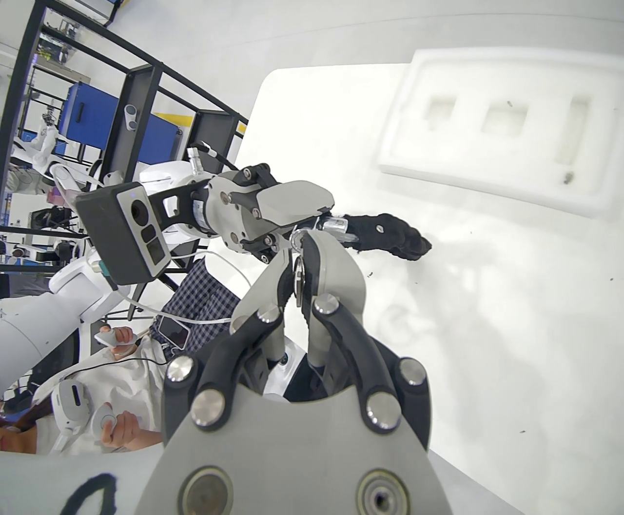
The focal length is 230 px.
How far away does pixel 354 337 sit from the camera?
0.246 ft

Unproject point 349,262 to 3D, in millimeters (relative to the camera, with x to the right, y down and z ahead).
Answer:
(20, 7, 105)

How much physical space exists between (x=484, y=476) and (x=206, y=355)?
492 millimetres

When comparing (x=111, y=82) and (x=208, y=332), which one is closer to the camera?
(x=208, y=332)

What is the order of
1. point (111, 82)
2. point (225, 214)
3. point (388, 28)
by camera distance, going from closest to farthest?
point (225, 214) < point (388, 28) < point (111, 82)

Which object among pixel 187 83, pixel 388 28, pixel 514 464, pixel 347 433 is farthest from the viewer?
pixel 388 28

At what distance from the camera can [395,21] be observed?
104.2 centimetres

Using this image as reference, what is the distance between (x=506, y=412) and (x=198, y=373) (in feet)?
1.475

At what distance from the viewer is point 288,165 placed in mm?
563

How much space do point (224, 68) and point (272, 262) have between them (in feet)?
7.295

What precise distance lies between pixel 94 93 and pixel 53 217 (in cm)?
260.4

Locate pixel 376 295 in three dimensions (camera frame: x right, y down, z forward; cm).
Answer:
(13.4, 8.8, 42.4)

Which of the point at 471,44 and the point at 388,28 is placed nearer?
the point at 471,44

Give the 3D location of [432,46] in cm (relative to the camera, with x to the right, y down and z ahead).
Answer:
(57.0, -88.3, 94.8)

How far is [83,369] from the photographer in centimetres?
66.5

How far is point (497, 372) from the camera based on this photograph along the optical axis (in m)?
0.316

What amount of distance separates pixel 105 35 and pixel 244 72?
1192 millimetres

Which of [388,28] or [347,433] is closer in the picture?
[347,433]

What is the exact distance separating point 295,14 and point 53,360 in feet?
10.348

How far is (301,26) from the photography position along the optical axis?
1351mm

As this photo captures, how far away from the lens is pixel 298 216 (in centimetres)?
16.0

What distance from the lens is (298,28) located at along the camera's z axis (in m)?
1.365

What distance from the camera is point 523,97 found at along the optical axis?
295mm
